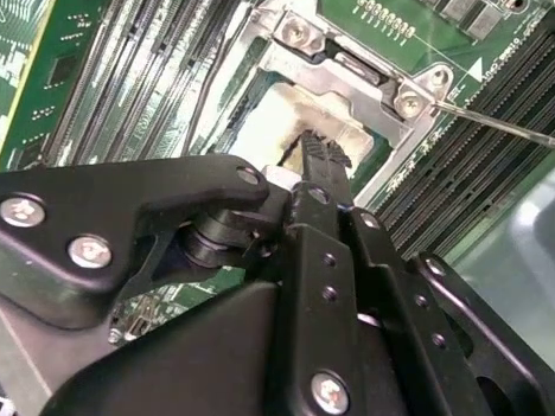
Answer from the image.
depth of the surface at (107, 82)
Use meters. 0.158 meters.
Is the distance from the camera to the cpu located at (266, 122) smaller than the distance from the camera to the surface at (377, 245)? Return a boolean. False
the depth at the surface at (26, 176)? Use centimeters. 7.5 centimeters.
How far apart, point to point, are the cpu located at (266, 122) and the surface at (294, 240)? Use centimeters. 7.4 centimeters.
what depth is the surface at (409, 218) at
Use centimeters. 19.1 centimeters.
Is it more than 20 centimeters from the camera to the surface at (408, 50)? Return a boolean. False
